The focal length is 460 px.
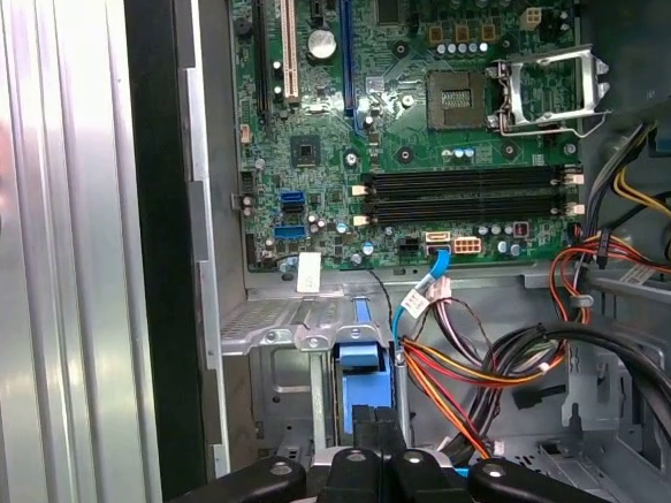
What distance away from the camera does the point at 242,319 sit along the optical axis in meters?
0.265

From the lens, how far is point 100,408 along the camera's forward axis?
0.365 m

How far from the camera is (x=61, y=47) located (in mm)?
347

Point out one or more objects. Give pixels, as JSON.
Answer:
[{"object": "thin light-blue cable", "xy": [418, 294]}]

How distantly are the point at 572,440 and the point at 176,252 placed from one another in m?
0.336

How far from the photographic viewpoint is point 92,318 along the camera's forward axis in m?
0.361

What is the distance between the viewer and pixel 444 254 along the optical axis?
29.6 cm

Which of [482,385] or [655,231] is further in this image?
[655,231]

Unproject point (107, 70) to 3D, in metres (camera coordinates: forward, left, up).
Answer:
(0.347, 0.174, 0.138)

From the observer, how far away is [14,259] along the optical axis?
0.359m

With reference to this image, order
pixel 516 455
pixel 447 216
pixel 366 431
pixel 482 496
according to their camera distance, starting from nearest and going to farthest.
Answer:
pixel 482 496, pixel 366 431, pixel 447 216, pixel 516 455

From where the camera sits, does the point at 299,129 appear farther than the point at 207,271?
Yes

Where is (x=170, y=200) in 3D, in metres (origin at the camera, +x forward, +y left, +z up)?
(0.178, 0.064, 0.020)

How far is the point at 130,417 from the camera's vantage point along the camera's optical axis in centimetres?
36.5

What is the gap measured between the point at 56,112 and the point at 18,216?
3.43 inches

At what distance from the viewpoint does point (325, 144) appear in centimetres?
33.2

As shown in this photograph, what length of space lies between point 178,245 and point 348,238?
17.0 centimetres

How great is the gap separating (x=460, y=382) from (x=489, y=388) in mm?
55
